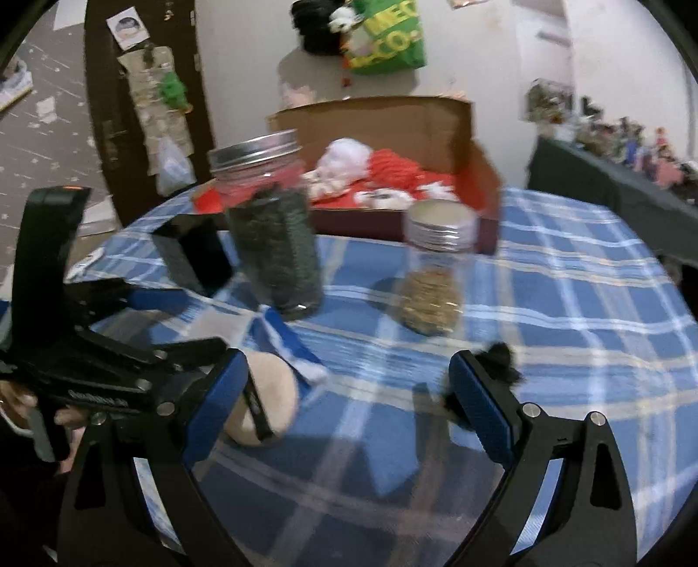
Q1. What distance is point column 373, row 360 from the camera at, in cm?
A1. About 15.6cm.

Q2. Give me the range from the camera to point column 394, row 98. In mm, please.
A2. About 375mm.

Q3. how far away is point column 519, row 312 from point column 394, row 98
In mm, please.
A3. About 391mm.

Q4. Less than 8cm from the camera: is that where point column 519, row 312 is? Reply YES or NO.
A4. NO.

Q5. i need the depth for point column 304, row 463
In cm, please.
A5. About 11.0cm.

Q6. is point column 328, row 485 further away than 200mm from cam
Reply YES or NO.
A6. NO.

